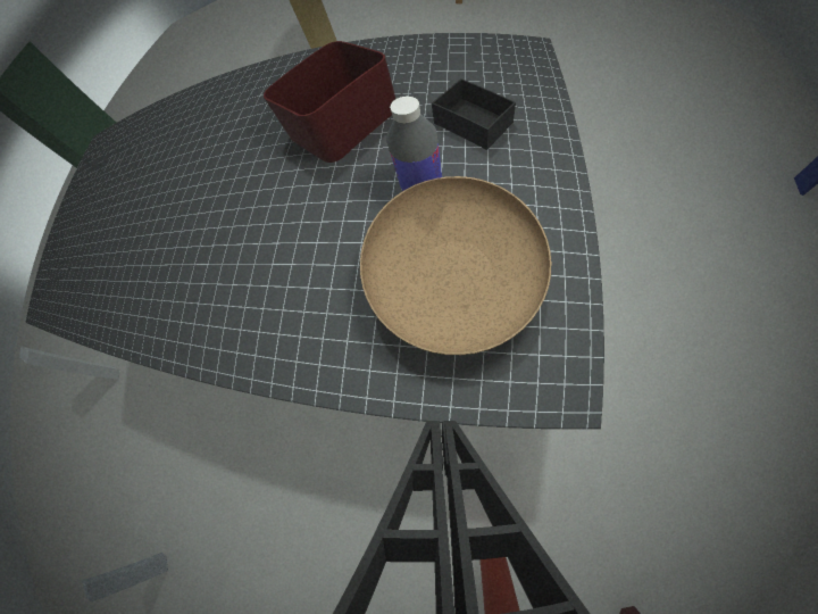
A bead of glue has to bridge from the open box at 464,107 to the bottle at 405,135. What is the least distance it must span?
around 8.3 cm
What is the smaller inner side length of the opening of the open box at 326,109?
around 13.5 cm
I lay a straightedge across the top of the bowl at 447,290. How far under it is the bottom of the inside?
around 5.8 cm
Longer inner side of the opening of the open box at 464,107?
around 9.6 cm
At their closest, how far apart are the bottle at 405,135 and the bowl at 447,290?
around 0.6 cm
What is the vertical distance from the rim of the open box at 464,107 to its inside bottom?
around 4.3 cm
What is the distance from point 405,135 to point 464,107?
around 23.4 cm
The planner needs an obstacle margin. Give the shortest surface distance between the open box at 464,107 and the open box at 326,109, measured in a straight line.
around 7.5 cm
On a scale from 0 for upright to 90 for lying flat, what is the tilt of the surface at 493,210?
around 47°
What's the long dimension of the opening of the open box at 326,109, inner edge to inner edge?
around 16.1 cm
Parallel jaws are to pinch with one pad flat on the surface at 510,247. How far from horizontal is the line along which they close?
around 60°
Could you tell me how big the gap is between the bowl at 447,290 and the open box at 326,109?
around 16.2 cm
